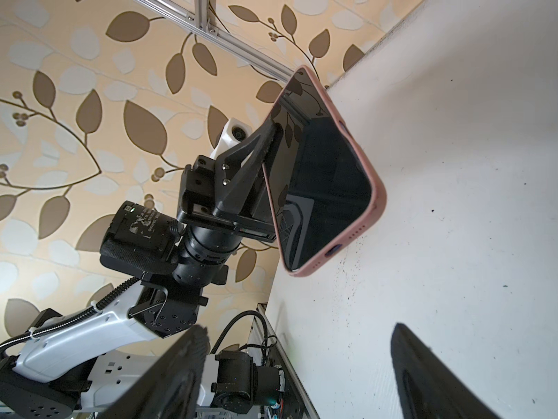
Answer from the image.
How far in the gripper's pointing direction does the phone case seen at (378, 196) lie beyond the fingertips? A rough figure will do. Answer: 3 cm
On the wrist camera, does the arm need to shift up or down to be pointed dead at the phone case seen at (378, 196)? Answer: Up
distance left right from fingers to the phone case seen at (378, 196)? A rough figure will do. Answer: 4 cm to the right
